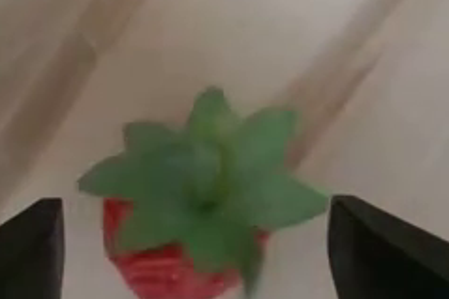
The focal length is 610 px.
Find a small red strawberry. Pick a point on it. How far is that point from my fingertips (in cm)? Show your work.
Where the fingertips would meet: at (194, 222), depth ≈ 10.9 cm
Small red strawberry: at (179, 228), depth ≈ 12.3 cm
Forward = object depth - fingertip depth = 12.3 - 10.9 = 1.4 cm
Right of the fingertips ≈ -0.2 cm
Down from the fingertips ≈ 0.4 cm
Straight-line distance = √(forward² + right² + down²) = √(1.4² + (-0.2)² + 0.4²) = 1.5 cm
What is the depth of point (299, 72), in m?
0.126
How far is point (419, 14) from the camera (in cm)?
12.4
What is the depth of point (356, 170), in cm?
13.1
